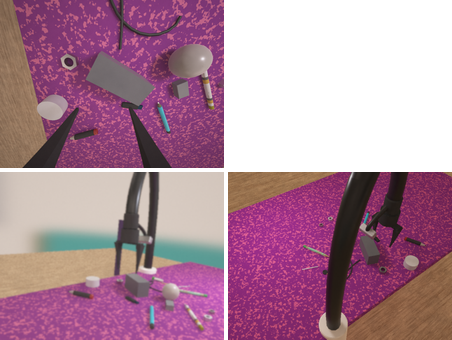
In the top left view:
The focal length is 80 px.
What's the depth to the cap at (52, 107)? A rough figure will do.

Depth: 18 cm.

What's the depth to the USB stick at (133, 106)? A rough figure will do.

Depth: 21 cm.

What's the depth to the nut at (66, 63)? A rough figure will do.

Depth: 16 cm.

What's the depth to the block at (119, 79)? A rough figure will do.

Depth: 13 cm.

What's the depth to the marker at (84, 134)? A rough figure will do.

Depth: 24 cm.

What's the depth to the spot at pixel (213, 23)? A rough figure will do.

Depth: 15 cm.

